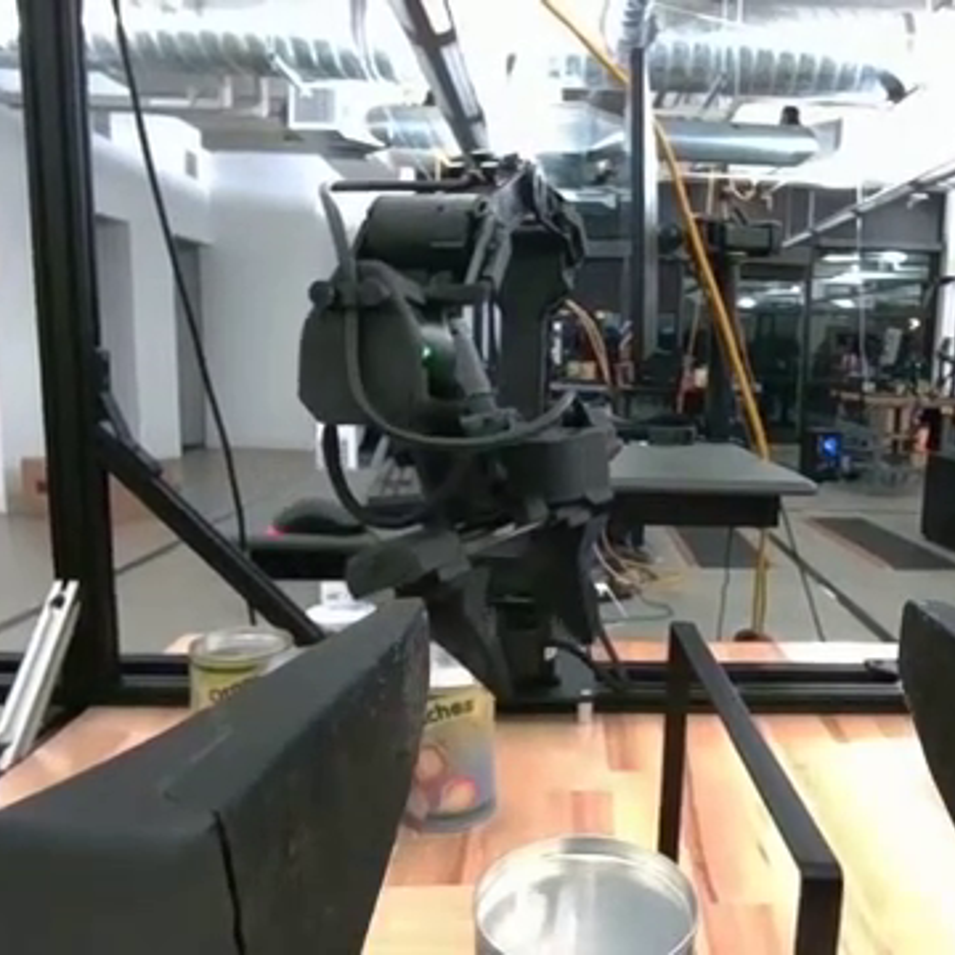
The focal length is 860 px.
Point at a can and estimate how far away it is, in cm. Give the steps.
Location: (582, 892)
Opposite edges: (476, 895), (693, 895)
Size in the image = 693 − 476 = 217 px
Real size ≈ 6.8 cm
Depth = focal length × real size ÷ size in the image = 860 × 6.8 ÷ 217 = 26.9 cm
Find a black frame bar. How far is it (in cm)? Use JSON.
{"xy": [818, 905], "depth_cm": 21.0}
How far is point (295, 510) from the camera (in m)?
1.059
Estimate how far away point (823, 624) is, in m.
3.308
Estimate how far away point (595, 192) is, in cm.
489.7
